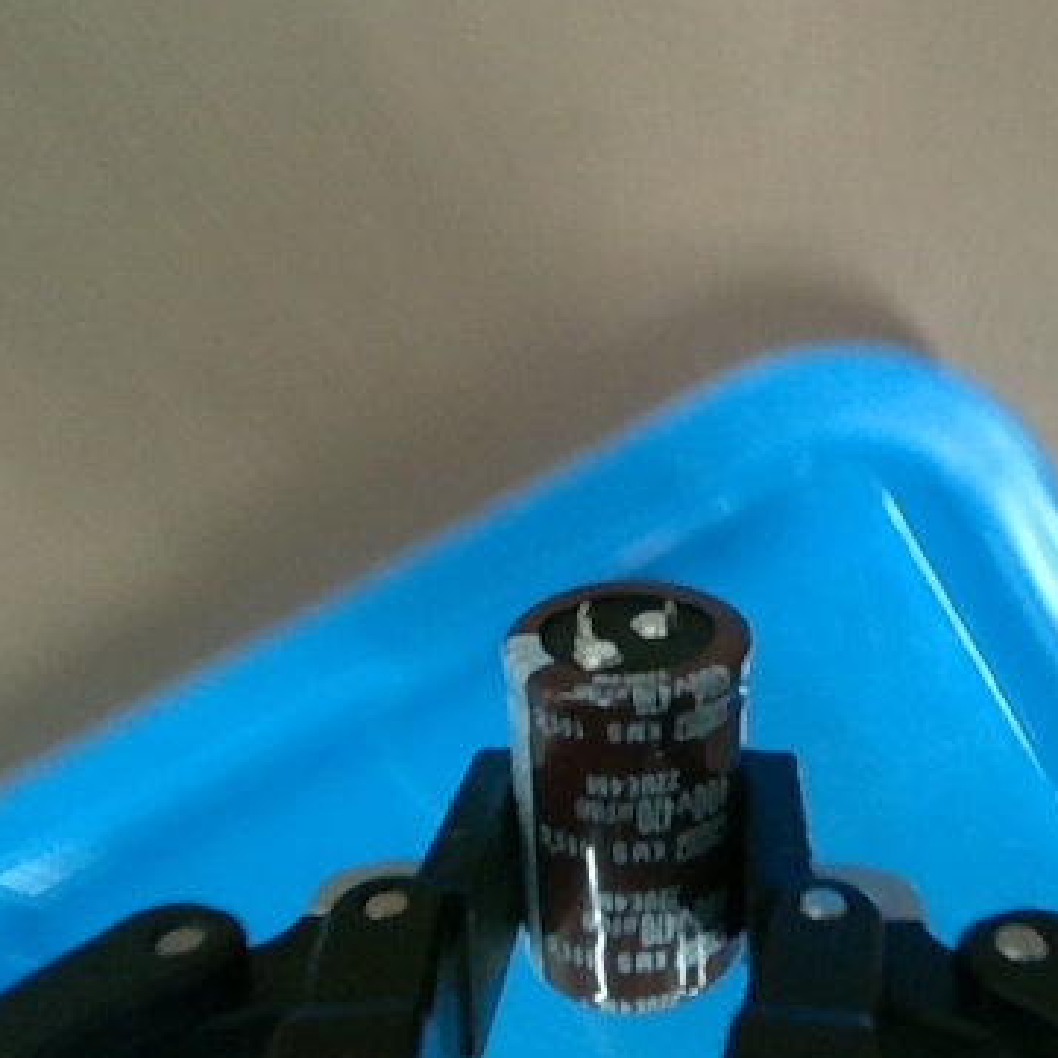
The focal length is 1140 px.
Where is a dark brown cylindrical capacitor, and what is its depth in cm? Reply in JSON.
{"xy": [628, 740], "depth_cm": 12.6}
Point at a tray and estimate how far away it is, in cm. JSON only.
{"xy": [1018, 564], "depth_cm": 17.6}
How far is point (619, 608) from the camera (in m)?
0.145
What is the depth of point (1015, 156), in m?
0.196
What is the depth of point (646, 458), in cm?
17.3
